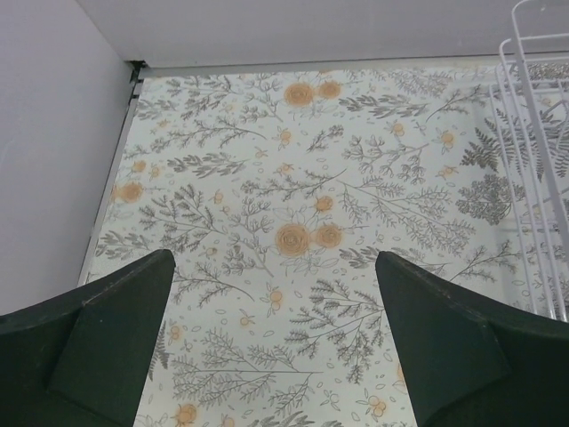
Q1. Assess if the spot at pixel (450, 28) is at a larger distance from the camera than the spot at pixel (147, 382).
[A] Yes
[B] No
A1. [A]

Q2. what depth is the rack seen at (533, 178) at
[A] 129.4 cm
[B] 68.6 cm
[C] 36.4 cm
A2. [C]

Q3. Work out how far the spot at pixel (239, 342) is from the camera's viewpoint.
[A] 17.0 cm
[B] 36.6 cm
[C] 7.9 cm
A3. [B]

